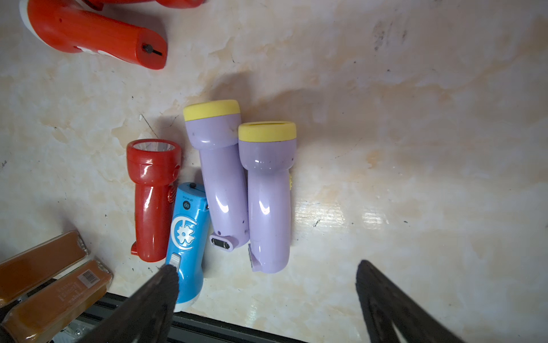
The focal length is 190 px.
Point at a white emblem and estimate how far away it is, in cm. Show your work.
Position in the image: (183, 239)
Edge pixels: (180, 249), (185, 216)
Span in the image = √((185 − 180)² + (249 − 216)²) = 33 px
Actual span ≈ 3.2 cm
Depth = focal length × actual span ÷ span in the image = 190 × 3.2 ÷ 33 = 18.4 cm
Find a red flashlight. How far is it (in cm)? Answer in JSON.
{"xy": [153, 155], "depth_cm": 16.9}
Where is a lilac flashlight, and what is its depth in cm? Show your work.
Position in the image: (267, 143)
Edge pixels: (267, 121), (267, 273)
Span in the image = 273 − 121 = 152 px
Actual span ≈ 11.9 cm
Depth = focal length × actual span ÷ span in the image = 190 × 11.9 ÷ 152 = 14.9 cm
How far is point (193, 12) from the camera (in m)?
0.17
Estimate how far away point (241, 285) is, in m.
0.22
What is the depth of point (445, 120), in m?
0.14
